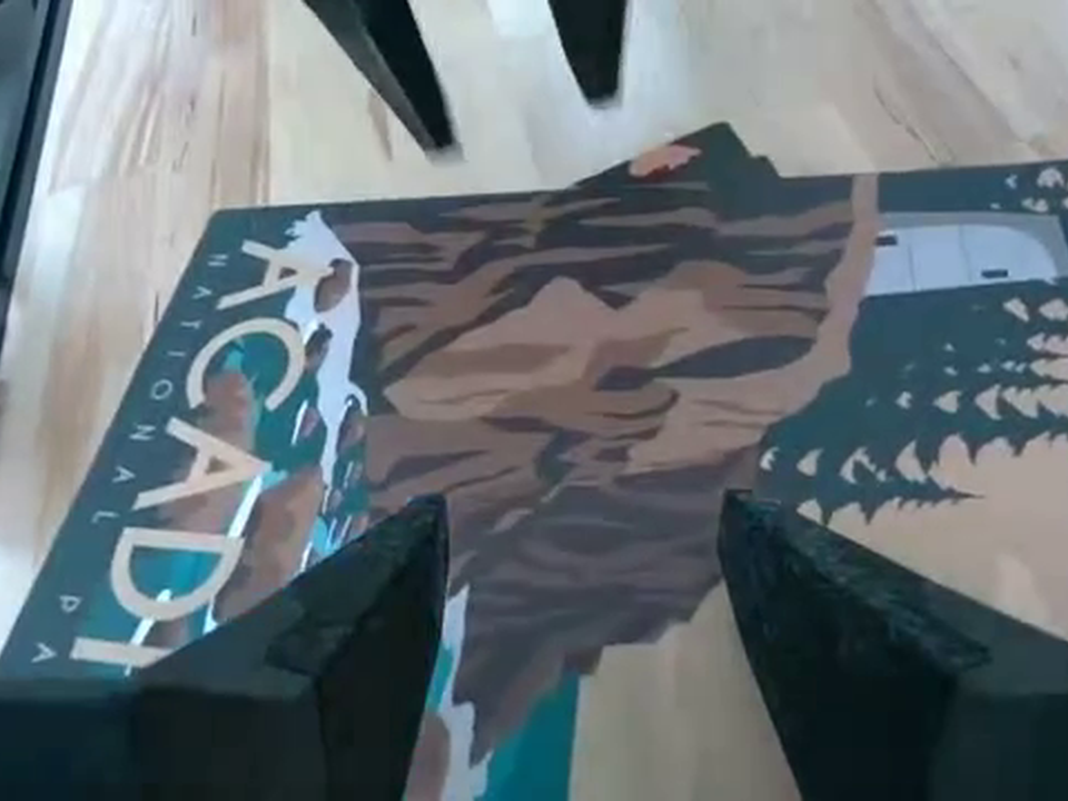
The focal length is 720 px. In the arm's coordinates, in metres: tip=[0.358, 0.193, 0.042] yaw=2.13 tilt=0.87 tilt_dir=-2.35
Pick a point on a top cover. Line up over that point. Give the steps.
Top cover: at (555, 401)
Where the gripper would land: (642, 594)
Offset right in the picture ≈ -0.018 m
Offset up in the picture ≈ 0.048 m
Picture right, in the arm's axes = (cos(yaw), sin(yaw)) = (cos(2.13), sin(2.13)) = (-0.531, 0.848)
Picture up, in the arm's axes = (-sin(yaw), cos(yaw)) = (-0.848, -0.531)
Move = offset right · picture right + offset up · picture up = -0.018 · (-0.531, 0.848) + 0.048 · (-0.848, -0.531) = (-0.031, -0.041) m
Target = tip + move = (0.358, 0.193) + (-0.031, -0.041) = (0.327, 0.152) m
Distance to move = √((-0.031)² + (-0.041)²) = 0.051 m
Lined up to begin with (within 0.02 m)? 0.051 ≥ 0.02, so no
